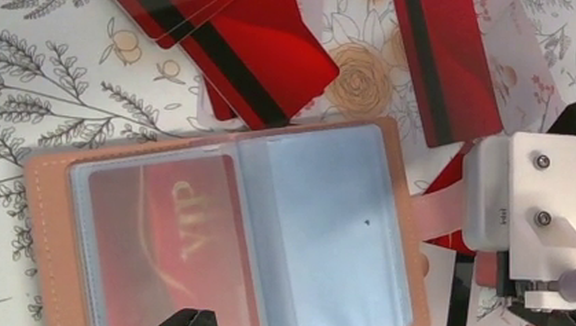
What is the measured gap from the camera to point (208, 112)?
0.256 metres

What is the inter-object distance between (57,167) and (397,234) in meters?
0.145

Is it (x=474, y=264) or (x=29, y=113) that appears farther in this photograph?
(x=474, y=264)

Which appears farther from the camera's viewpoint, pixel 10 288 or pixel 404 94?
pixel 404 94

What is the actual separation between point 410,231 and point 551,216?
99 millimetres

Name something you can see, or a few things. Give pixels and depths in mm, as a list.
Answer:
- card holder (50, 212): 223 mm

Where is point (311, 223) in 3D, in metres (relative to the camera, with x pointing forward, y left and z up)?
(0.256, -0.011, -0.025)

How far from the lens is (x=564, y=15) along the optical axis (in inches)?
13.99

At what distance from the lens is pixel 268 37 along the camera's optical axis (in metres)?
0.268

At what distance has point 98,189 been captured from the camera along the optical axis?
0.747 ft

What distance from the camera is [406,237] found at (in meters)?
0.280

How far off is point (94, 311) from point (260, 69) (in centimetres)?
11.6

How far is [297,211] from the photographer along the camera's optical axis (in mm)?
255

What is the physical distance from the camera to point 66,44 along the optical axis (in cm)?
23.8

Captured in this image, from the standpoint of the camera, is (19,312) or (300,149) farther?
(300,149)

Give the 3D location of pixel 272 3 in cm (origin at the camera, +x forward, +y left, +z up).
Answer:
(27.2, 0.6, 7.3)

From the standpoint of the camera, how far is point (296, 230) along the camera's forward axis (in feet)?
0.831

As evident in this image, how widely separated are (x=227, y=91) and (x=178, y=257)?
7.2 centimetres
